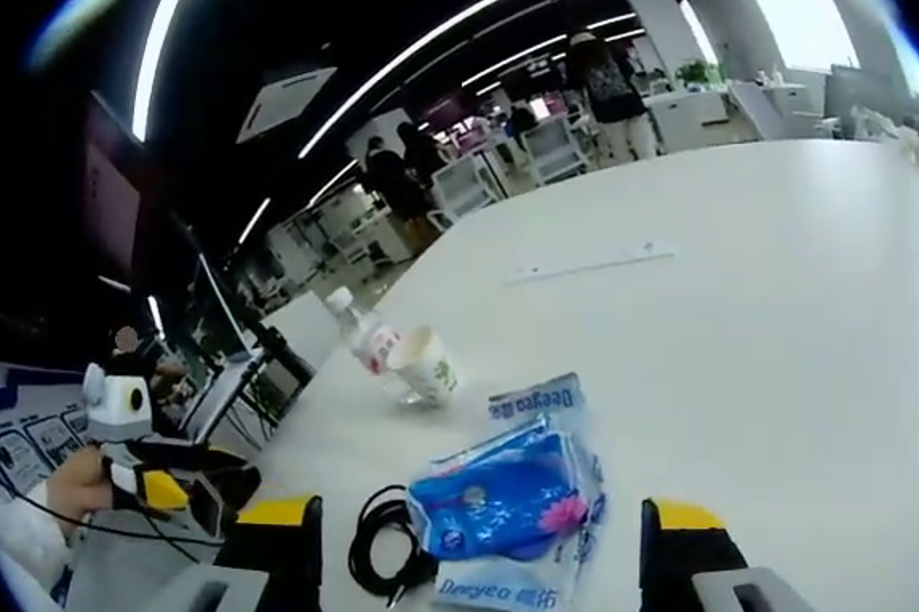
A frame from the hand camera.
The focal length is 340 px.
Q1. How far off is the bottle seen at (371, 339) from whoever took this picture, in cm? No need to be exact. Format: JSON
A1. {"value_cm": 40}

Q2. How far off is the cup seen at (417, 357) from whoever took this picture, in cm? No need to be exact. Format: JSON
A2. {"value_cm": 38}

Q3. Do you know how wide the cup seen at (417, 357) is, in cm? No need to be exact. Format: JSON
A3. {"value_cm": 6}

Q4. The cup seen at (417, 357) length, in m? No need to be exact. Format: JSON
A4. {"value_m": 0.09}

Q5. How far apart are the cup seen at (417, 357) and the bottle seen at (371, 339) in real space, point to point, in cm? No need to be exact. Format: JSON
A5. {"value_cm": 7}

